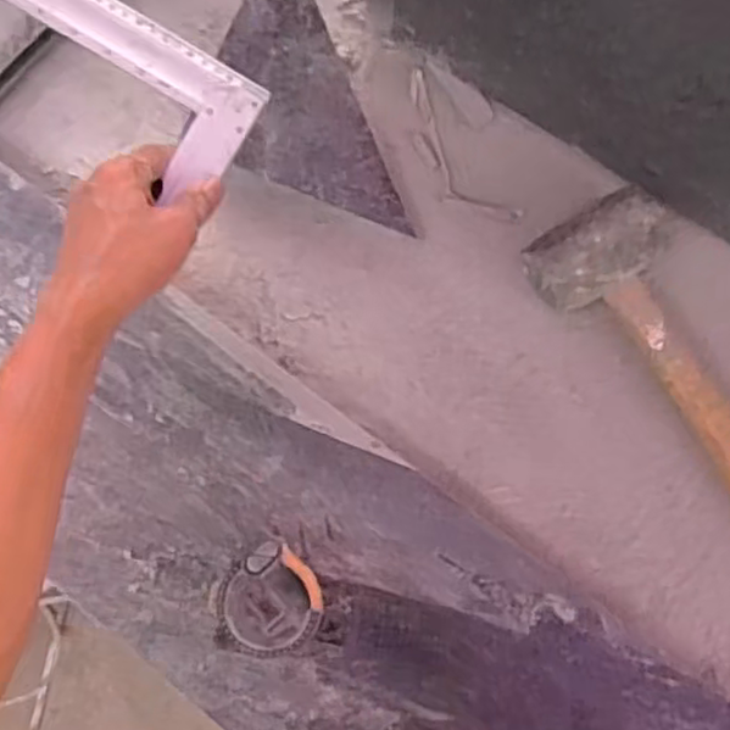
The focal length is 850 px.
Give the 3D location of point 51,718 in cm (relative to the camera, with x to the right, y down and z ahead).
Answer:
(-51.0, 57.5, 135.3)

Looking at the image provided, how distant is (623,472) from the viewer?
0.630 metres

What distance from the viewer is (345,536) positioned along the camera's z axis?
1.963 ft

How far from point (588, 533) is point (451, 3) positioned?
1.303 ft

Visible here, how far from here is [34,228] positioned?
668 millimetres

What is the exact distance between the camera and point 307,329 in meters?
0.673

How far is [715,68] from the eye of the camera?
1.679ft

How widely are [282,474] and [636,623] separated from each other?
0.900 feet

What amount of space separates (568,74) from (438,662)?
0.419m

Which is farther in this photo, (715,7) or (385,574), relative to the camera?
(385,574)

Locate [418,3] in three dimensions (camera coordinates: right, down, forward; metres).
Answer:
(0.040, -0.272, 0.644)

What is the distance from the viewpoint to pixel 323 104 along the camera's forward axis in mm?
690

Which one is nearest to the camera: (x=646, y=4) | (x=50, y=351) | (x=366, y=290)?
(x=50, y=351)

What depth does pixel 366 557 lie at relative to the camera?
0.594 meters

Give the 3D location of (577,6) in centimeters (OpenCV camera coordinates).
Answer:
(13.3, -22.4, 54.0)

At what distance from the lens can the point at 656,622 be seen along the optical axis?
1.978 feet

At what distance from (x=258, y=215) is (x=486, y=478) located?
0.916 feet

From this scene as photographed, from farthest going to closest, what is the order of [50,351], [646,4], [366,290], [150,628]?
[366,290] → [150,628] → [646,4] → [50,351]

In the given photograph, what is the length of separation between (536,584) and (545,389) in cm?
15.0

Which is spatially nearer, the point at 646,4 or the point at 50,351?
the point at 50,351

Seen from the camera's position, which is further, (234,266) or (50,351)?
(234,266)

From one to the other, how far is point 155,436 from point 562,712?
0.343 metres

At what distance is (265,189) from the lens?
693 mm
